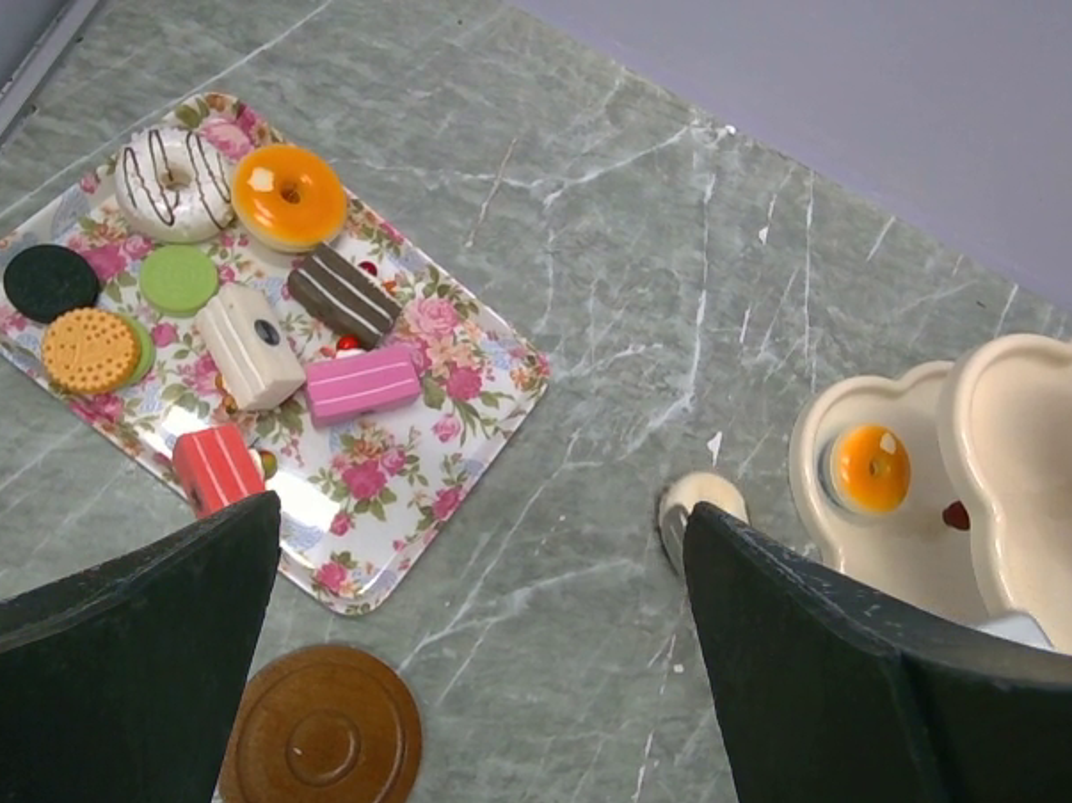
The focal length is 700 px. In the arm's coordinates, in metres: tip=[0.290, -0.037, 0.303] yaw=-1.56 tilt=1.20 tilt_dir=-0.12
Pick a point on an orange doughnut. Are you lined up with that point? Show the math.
Orange doughnut: at (290, 203)
Going straight down, the gripper lands at: (338, 592)
Error right in the picture ~ -0.053 m
Error up in the picture ~ 0.230 m
Picture right, in the arm's axes = (cos(yaw), sin(yaw)) = (cos(-1.56), sin(-1.56)) = (0.011, -1.000)
Picture up, in the arm's axes = (-sin(yaw), cos(yaw)) = (1.000, 0.011)
Move = error right * picture right + error up * picture up = -0.053 * (0.011, -1.000) + 0.230 * (1.000, 0.011) = (0.229, 0.056) m
Target = tip + move = (0.290, -0.037) + (0.229, 0.056) = (0.519, 0.019) m
Length of the move = sqrt(0.229**2 + 0.056**2) = 0.236 m
Lined up (within 0.02 m)? 0.236 >= 0.02, so no
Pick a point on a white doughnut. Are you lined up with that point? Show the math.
White doughnut: at (173, 178)
Going straight down, the gripper lands at: (338, 592)
Error right in the picture ~ -0.122 m
Error up in the picture ~ 0.239 m
Picture right, in the arm's axes = (cos(yaw), sin(yaw)) = (cos(-1.56), sin(-1.56)) = (0.011, -1.000)
Picture up, in the arm's axes = (-sin(yaw), cos(yaw)) = (1.000, 0.011)
Move = error right * picture right + error up * picture up = -0.122 * (0.011, -1.000) + 0.239 * (1.000, 0.011) = (0.238, 0.125) m
Target = tip + move = (0.290, -0.037) + (0.238, 0.125) = (0.528, 0.088) m
Length of the move = sqrt(0.238**2 + 0.125**2) = 0.269 m
Lined up (within 0.02 m)? 0.269 >= 0.02, so no
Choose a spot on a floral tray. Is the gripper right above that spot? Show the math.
Floral tray: at (370, 487)
Going straight down, the gripper lands at: (338, 592)
Error right in the picture ~ 0.014 m
Error up in the picture ~ 0.064 m
Picture right, in the arm's axes = (cos(yaw), sin(yaw)) = (cos(-1.56), sin(-1.56)) = (0.011, -1.000)
Picture up, in the arm's axes = (-sin(yaw), cos(yaw)) = (1.000, 0.011)
Move = error right * picture right + error up * picture up = 0.014 * (0.011, -1.000) + 0.064 * (1.000, 0.011) = (0.064, -0.013) m
Target = tip + move = (0.290, -0.037) + (0.064, -0.013) = (0.354, -0.050) m
Length of the move = sqrt(0.064**2 + (-0.013)**2) = 0.065 m
Lined up (within 0.02 m)? 0.065 >= 0.02, so no
